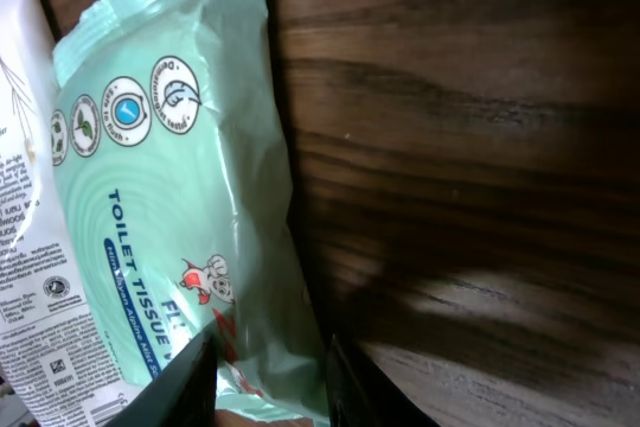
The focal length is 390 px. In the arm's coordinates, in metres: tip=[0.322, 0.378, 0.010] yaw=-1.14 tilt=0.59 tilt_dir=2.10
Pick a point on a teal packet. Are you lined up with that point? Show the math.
Teal packet: at (171, 155)
Spot straight below the gripper: (270, 353)
Offset right in the image ≈ -0.022 m
Offset up in the image ≈ 0.048 m
Image right, in the arm's axes = (cos(yaw), sin(yaw)) = (cos(-1.14), sin(-1.14)) = (0.418, -0.909)
Image up, in the arm's axes = (-sin(yaw), cos(yaw)) = (0.909, 0.418)
Move = offset right * image right + offset up * image up = -0.022 * (0.418, -0.909) + 0.048 * (0.909, 0.418) = (0.034, 0.040) m
New position = tip + move = (0.322, 0.378) + (0.034, 0.040) = (0.356, 0.418) m
Distance to move = sqrt(0.034^2 + 0.040^2) = 0.052 m
Lined up (within 0.02 m)? 0.052 >= 0.02, so no
